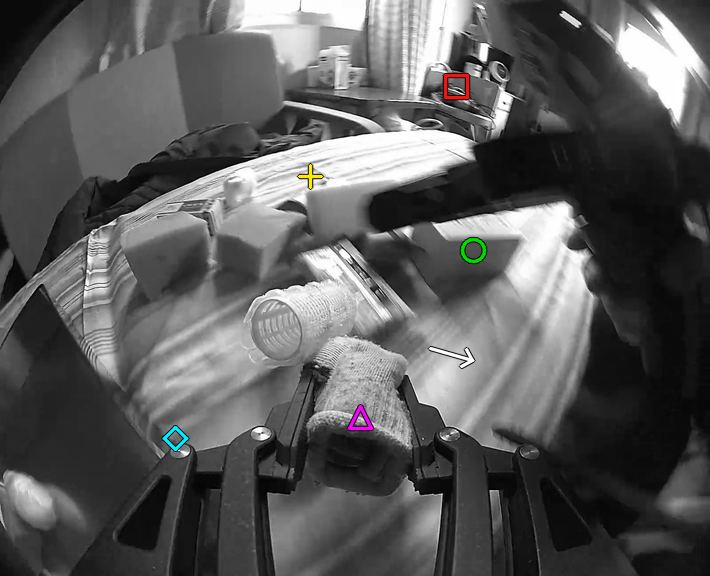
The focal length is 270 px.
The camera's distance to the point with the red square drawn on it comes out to 1418 mm.
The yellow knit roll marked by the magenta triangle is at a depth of 81 mm.
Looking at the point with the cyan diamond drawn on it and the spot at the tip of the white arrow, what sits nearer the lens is the point with the cyan diamond drawn on it.
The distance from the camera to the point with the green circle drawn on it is 211 mm.
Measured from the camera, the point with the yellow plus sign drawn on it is 352 mm away.
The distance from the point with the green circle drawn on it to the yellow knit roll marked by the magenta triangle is 184 mm.
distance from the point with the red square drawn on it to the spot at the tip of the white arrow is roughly 2228 mm
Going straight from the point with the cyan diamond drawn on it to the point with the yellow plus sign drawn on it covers 355 mm.
